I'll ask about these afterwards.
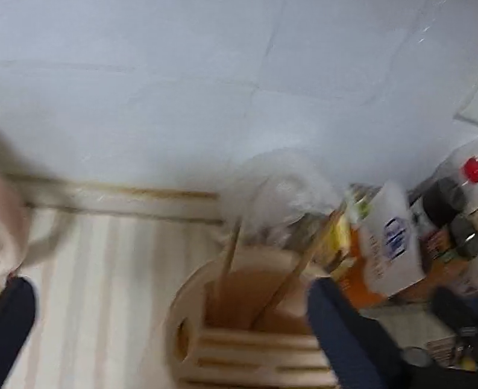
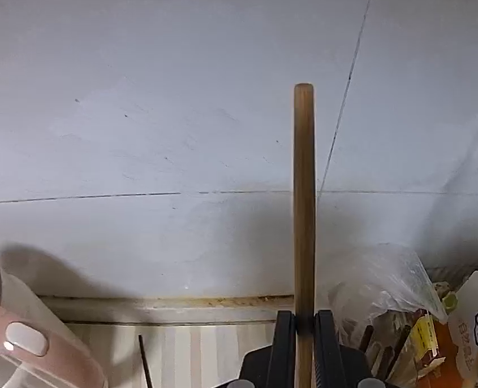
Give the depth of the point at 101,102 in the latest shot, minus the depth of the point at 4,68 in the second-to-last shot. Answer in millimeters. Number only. -62
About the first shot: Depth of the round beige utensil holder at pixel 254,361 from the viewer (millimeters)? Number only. 212
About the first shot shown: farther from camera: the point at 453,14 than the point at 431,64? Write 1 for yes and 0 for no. 0
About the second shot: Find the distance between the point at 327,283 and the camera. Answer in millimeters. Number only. 340
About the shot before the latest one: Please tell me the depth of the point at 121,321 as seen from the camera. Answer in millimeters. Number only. 384
